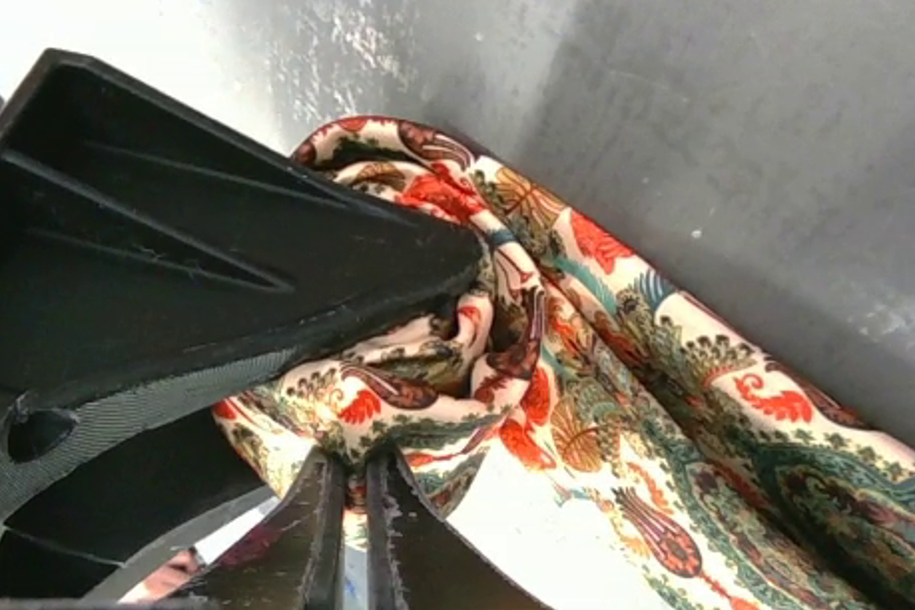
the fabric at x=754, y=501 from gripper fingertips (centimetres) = 6.8
